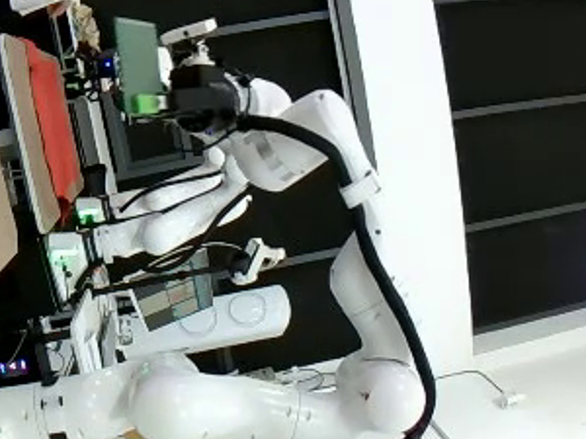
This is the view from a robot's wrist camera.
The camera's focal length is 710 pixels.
Input: the depth at the spot at (x=483, y=129)?
Output: 5.20 metres
Input: the depth at the spot at (x=295, y=28)?
Output: 4.83 metres
Input: the depth at the spot at (x=393, y=178)?
Output: 4.95 metres
Input: the depth at the spot at (x=389, y=383)?
Output: 0.96 metres
Input: the depth at the spot at (x=475, y=297)?
Output: 5.49 metres
